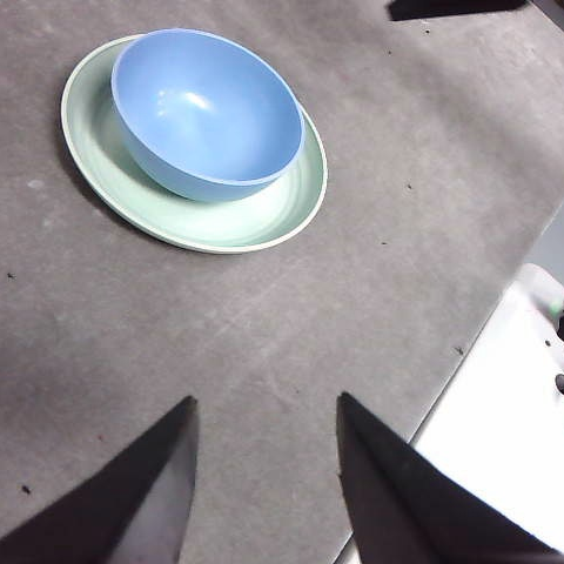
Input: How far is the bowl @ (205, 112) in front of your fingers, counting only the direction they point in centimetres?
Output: roughly 34.5 centimeters
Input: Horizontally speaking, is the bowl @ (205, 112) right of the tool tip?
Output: nope
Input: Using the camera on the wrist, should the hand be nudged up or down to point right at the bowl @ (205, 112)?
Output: up
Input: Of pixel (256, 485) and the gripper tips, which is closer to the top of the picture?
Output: the gripper tips
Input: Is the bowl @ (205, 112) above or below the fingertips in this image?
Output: above
